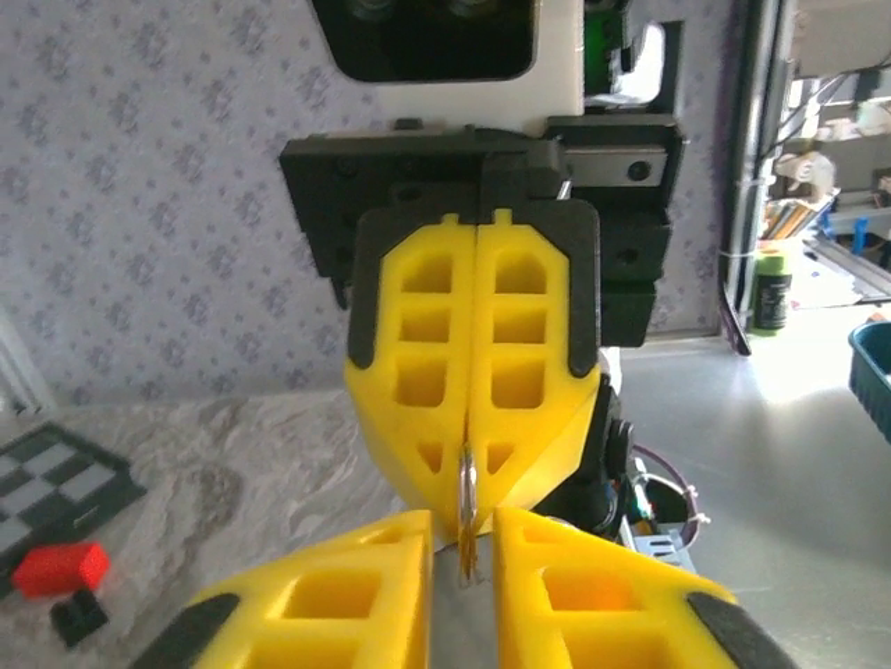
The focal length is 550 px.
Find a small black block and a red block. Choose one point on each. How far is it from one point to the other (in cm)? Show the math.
Small black block: pixel (75, 616), depth ≈ 43.3 cm
Red block: pixel (66, 567), depth ≈ 46.5 cm
Gap across the image ≈ 4.0 cm
Depth gap = 46.5 - 43.3 = 3.2 cm
Total distance = √(gap across the image² + depth gap²) = √(4.0² + 3.2²) = 5.1 cm
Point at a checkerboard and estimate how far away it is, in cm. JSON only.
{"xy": [63, 484], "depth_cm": 54.4}
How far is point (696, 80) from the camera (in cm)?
60.8
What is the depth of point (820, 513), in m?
0.459
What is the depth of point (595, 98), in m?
0.238
